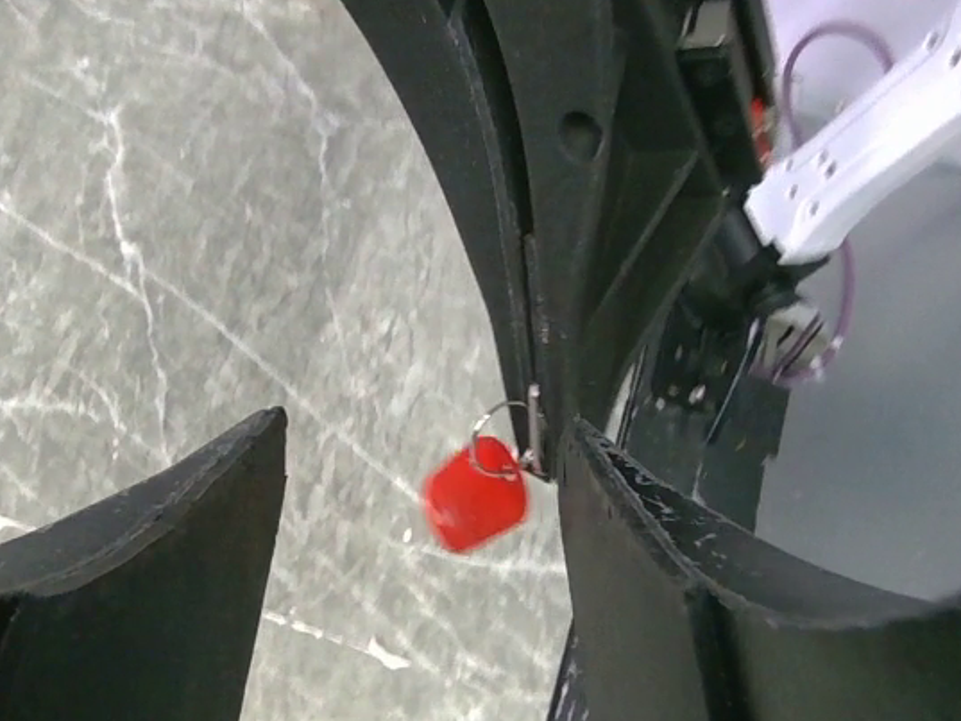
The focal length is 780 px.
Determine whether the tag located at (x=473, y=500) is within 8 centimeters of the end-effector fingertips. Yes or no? Yes
